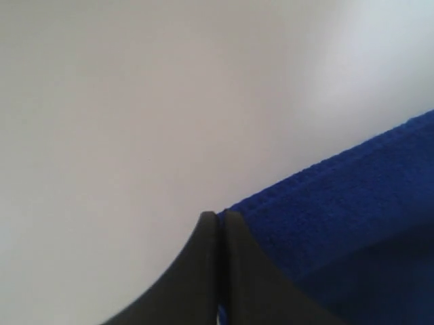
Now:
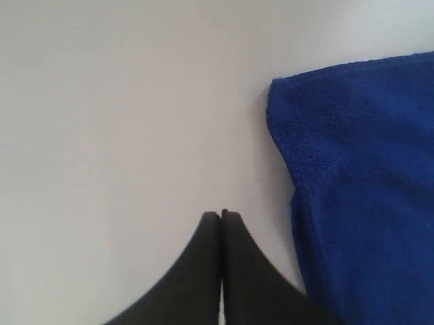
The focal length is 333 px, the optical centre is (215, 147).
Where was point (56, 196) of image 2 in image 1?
out of view
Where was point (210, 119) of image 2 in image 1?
[134, 221]
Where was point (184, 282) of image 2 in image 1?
on the gripper
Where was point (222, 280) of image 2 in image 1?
on the gripper
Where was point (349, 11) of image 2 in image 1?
[257, 85]
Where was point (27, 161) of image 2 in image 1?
out of view
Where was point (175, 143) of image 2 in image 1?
[100, 255]
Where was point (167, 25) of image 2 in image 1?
[87, 140]
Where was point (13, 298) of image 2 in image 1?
out of view
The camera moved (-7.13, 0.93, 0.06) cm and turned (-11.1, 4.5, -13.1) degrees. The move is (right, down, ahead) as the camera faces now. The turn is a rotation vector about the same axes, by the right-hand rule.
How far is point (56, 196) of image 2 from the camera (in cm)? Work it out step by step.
Same point in image 1: out of view, so can't triangulate
Estimated depth ~ 19.2 cm
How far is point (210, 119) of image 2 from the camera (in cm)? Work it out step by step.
Same point in image 1: (134, 221)
Lens distortion: small
Without the rotation = (134, 221) rotated by (11.1, -4.5, 13.1) degrees = (100, 134)
Shift in x = 100 - 210 = -110 px
Pixels from centre = 100 - 215 = -115 px
Depth = (focal length * move right - pixels from centre * move ahead) / shift = (333 * (-7.13) - (-115) * 0.06) / (-110) = (-2374.29 - (-6.9)) / (-110) = -2367.39 / (-110) = 21.5 cm
